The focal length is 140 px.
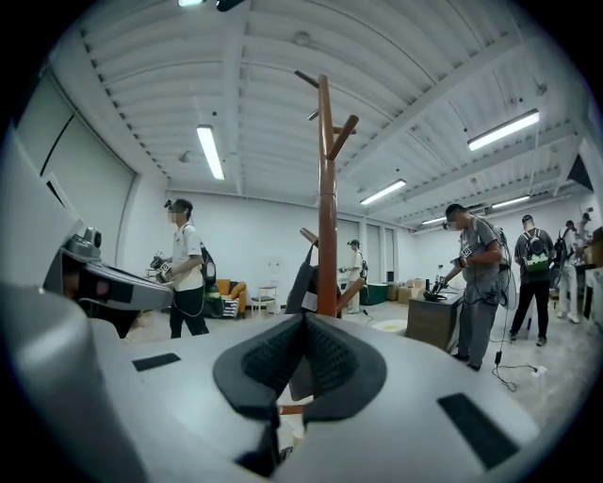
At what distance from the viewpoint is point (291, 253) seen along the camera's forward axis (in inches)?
172.97

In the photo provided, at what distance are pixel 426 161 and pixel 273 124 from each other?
3209mm

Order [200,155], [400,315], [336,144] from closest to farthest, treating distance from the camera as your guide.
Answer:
[336,144] < [200,155] < [400,315]

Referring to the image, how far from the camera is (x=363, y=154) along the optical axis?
2.315 m

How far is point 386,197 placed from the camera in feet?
13.957

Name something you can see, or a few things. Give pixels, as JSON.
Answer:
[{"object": "pole", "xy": [326, 188]}]

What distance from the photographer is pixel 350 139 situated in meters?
2.151

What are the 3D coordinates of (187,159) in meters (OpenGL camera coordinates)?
(-2.107, 1.517, -1.931)

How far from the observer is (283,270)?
4.231 meters

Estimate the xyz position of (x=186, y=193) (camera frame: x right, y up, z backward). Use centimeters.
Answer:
(-341.5, 144.5, -329.4)

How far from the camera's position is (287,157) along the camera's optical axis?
2690 millimetres

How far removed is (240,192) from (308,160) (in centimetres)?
209.1

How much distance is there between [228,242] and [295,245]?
1.980 meters

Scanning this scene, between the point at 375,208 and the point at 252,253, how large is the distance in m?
4.586

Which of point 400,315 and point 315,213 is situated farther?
point 315,213

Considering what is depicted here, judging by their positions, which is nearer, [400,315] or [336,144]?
[336,144]

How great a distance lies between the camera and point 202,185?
10.953 ft

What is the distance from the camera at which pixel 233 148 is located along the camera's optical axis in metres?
2.078
